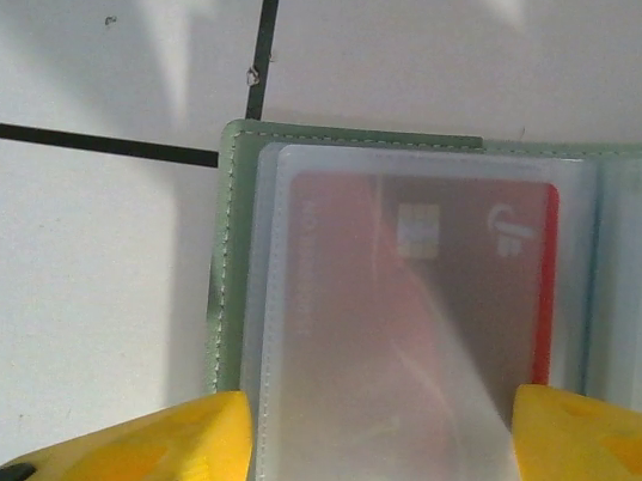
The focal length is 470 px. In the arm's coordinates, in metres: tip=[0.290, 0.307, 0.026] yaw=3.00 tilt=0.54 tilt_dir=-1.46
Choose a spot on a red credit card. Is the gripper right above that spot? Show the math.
Red credit card: at (413, 271)
Spot straight below the gripper: (382, 408)
Error right in the picture ≈ 0.007 m
Error up in the picture ≈ 0.028 m
Picture right, in the arm's axes = (cos(yaw), sin(yaw)) = (cos(3.00), sin(3.00)) = (-0.990, 0.141)
Picture up, in the arm's axes = (-sin(yaw), cos(yaw)) = (-0.141, -0.990)
Move = error right · picture right + error up · picture up = 0.007 · (-0.990, 0.141) + 0.028 · (-0.141, -0.990) = (-0.011, -0.027) m
Goal = tip + move = (0.290, 0.307) + (-0.011, -0.027) = (0.279, 0.280) m
Length of the move = √((-0.011)² + (-0.027)²) = 0.029 m
Lined up (within 0.02 m)? 0.029 ≥ 0.02, so no
